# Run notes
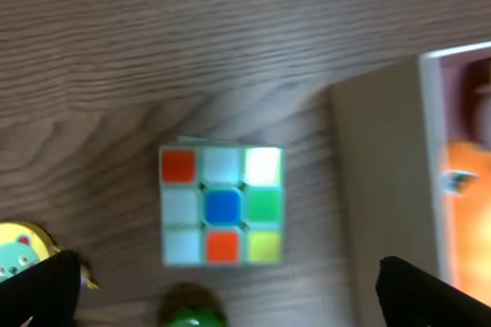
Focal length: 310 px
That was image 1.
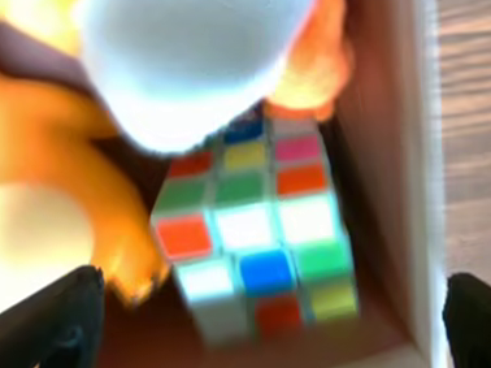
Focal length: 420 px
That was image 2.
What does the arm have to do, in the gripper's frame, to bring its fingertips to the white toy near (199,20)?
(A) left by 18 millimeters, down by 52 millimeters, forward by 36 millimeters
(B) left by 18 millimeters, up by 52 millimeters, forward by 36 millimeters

B

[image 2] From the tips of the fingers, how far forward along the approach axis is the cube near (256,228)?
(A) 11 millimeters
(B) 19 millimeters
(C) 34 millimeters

C

